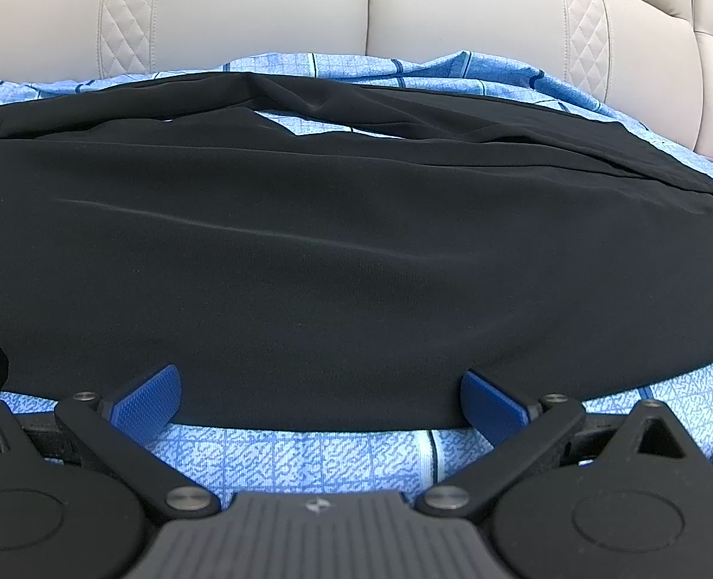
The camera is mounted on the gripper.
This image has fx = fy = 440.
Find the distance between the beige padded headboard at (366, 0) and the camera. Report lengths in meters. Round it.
Roughly 0.51 meters.

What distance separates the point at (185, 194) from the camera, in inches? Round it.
The point at (185, 194) sits about 7 inches away.

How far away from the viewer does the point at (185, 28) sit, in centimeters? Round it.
Depth: 48 centimeters.

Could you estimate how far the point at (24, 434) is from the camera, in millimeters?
Estimated at 64 millimeters.

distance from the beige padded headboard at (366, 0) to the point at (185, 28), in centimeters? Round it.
Looks like 25 centimeters.

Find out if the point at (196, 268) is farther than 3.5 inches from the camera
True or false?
true

